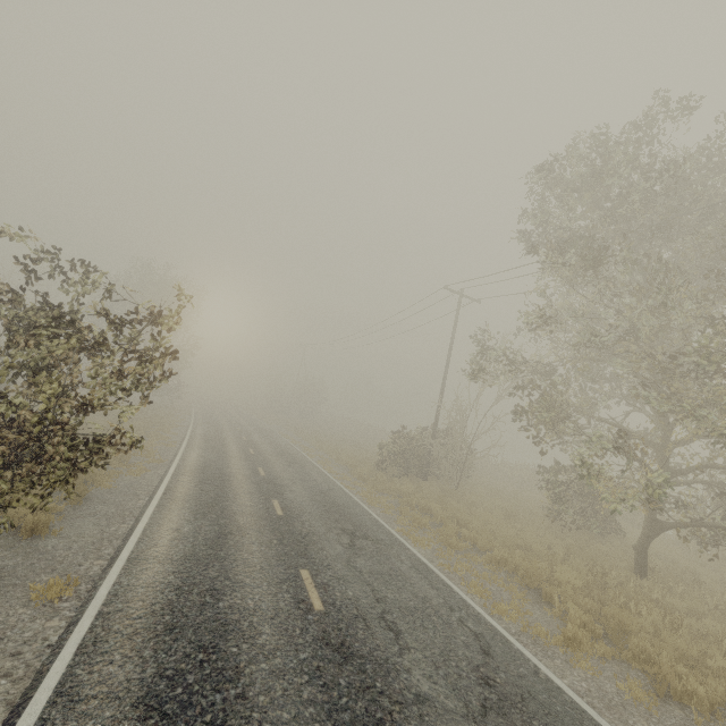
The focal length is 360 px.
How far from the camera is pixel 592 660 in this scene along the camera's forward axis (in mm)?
6996

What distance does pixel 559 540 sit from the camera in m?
13.9

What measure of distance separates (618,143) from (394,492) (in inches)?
621

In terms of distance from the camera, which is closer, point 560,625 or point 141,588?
point 141,588

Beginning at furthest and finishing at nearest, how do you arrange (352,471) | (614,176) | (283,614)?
1. (352,471)
2. (614,176)
3. (283,614)

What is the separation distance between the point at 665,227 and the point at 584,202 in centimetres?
216

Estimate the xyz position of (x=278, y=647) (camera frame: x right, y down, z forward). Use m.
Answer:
(-1.28, 4.30, 5.49)

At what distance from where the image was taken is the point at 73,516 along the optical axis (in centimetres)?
934

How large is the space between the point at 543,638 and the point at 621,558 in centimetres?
828

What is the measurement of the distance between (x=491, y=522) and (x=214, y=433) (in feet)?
62.5

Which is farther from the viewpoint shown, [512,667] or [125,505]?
[125,505]

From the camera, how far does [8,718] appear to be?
398 centimetres

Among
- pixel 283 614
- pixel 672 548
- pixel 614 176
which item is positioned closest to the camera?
pixel 283 614

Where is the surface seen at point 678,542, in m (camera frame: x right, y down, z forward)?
(14.36, 8.17, 16.50)

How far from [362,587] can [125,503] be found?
25.5ft

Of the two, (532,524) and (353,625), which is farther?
(532,524)

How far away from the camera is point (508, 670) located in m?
5.95

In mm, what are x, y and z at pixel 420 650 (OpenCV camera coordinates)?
(945, 4744, 5988)

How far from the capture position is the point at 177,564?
7.46 meters

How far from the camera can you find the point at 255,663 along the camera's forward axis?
5.10 m
